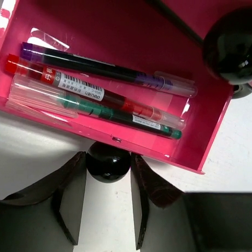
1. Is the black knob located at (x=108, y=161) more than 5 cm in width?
no
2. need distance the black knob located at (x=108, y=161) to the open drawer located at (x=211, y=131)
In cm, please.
approx. 10.1 cm
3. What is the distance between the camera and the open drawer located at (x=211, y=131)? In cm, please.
approx. 18.2 cm
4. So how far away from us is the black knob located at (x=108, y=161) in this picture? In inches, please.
approx. 5.3 in
